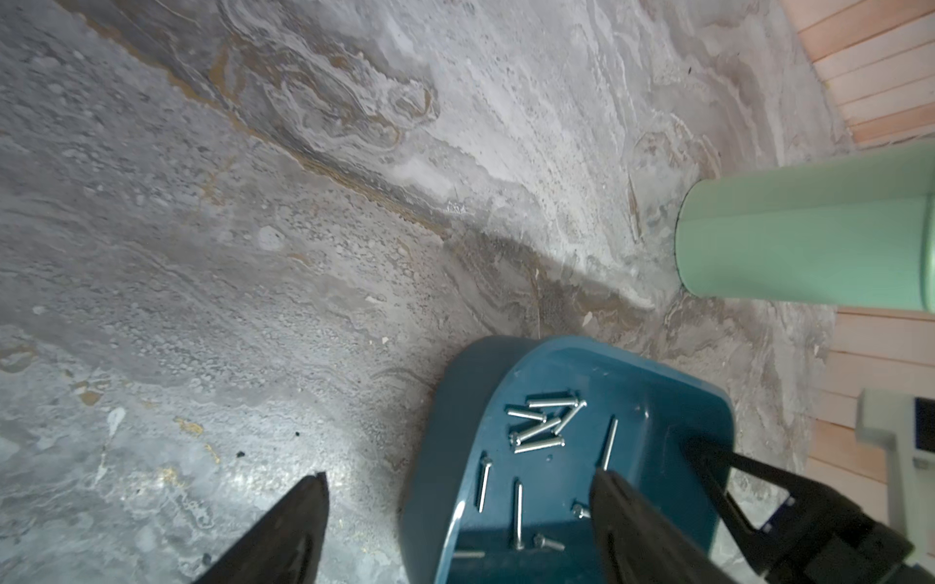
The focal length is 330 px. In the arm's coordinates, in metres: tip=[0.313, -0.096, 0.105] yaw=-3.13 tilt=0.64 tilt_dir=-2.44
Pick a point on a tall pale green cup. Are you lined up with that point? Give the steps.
Tall pale green cup: pixel (819, 234)
Where the gripper would land if lowered straight down: (373, 388)
Gap right in the picture ≈ 0.269 m
Gap up in the picture ≈ 0.080 m
Picture right, in the arm's axes = (cos(yaw), sin(yaw)) = (cos(-3.13), sin(-3.13)) = (-1.000, -0.012)
Picture up, in the arm's axes = (-sin(yaw), cos(yaw)) = (0.012, -1.000)
Move = gap right × picture right + gap up × picture up = 0.269 × (-1.000, -0.012) + 0.080 × (0.012, -1.000) = (-0.268, -0.083) m
Target = tip + move = (0.313, -0.096) + (-0.268, -0.083) = (0.045, -0.179) m
Length of the move = √((-0.268)² + (-0.083)²) = 0.281 m
Lined up (within 0.02 m)? 0.281 ≥ 0.02, so no
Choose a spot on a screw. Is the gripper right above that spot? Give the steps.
Screw: pixel (566, 418)
Where the gripper would land if lowered straight down: (373, 388)
Gap right in the picture ≈ 0.137 m
Gap up in the picture ≈ -0.043 m
Picture right, in the arm's axes = (cos(yaw), sin(yaw)) = (cos(-3.13), sin(-3.13)) = (-1.000, -0.012)
Picture up, in the arm's axes = (-sin(yaw), cos(yaw)) = (0.012, -1.000)
Move = gap right × picture right + gap up × picture up = 0.137 × (-1.000, -0.012) + (-0.043) × (0.012, -1.000) = (-0.138, 0.041) m
Target = tip + move = (0.313, -0.096) + (-0.138, 0.041) = (0.175, -0.055) m
Length of the move = √((-0.138)² + 0.041²) = 0.144 m
Lined up (within 0.02 m)? 0.144 ≥ 0.02, so no
